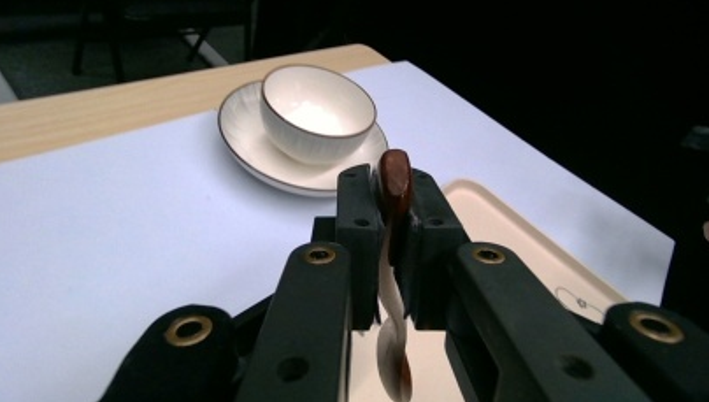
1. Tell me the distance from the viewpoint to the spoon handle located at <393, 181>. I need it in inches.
about 3.6 in
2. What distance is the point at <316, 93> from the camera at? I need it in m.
about 0.410 m
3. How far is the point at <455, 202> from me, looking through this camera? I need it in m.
about 0.443 m
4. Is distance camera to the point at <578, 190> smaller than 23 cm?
no
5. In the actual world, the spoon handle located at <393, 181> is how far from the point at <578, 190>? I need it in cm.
about 57.3 cm
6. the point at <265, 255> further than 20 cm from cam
yes
